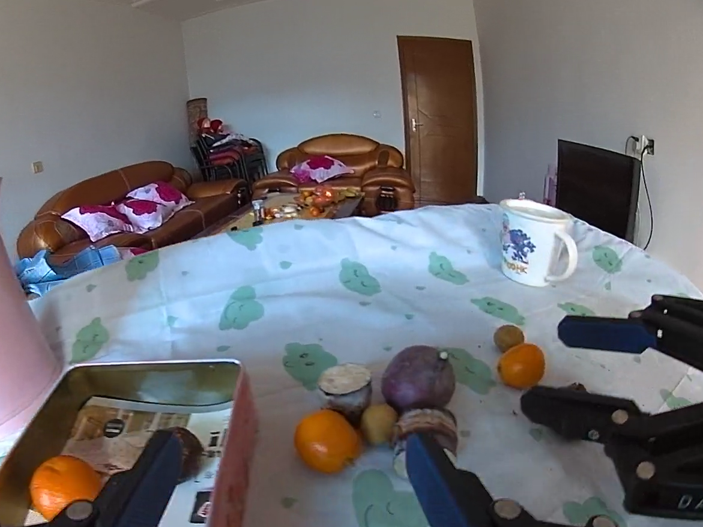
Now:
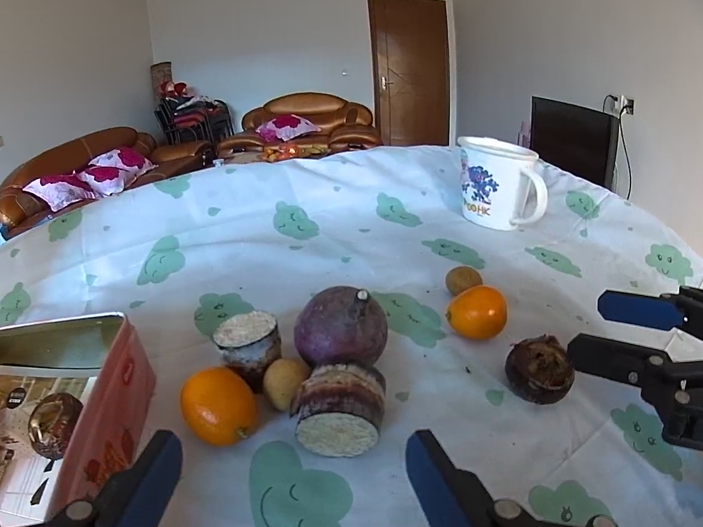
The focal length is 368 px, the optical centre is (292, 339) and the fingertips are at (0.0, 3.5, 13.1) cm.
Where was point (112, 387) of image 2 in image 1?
[239, 426]
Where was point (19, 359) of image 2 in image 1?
[114, 392]
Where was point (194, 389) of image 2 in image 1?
[308, 428]
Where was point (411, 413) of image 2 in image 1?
[472, 447]
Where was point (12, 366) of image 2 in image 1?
[107, 398]
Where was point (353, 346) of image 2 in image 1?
[431, 394]
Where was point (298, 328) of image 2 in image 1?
[387, 379]
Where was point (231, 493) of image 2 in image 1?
[339, 510]
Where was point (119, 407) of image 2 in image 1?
[242, 442]
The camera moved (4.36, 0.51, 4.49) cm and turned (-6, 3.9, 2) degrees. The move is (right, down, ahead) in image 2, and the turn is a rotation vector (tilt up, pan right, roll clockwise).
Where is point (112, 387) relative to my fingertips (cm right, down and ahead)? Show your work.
In image 1: (239, 426)
Lens distortion: too large to triangulate
Estimated depth ≈ 15.9 cm
Right of the camera ≈ -8.5 cm
Down from the camera ≈ 2.3 cm
From the fingertips = (right, down, depth) - fingertips = (-8.5, 2.3, 15.9) - (0.0, 3.5, 13.1) = (-8.5, -1.2, 2.8) cm
Between the fingers? no
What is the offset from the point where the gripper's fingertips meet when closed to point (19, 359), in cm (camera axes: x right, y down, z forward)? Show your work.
In image 1: (114, 392)
Lens distortion: too large to triangulate
Estimated depth ≈ 21.7 cm
Right of the camera ≈ -20.2 cm
Down from the camera ≈ 1.4 cm
From the fingertips = (right, down, depth) - fingertips = (-20.2, 1.4, 21.7) - (0.0, 3.5, 13.1) = (-20.2, -2.1, 8.6) cm
Between the fingers? no
